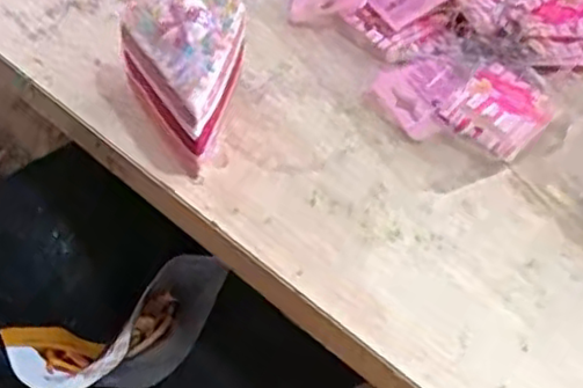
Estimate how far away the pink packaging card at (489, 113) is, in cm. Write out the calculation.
Opposite edges: (471, 72), (539, 135)
Real size ~ 4.9 cm
Size in the image = sqrt((539 - 471)**2 + (135 - 72)**2) = 93 px
Focal length ~ 740 px
Distance from the camera = focal length * real size / size in the image = 740 * 4.9 / 93 = 39.0 cm
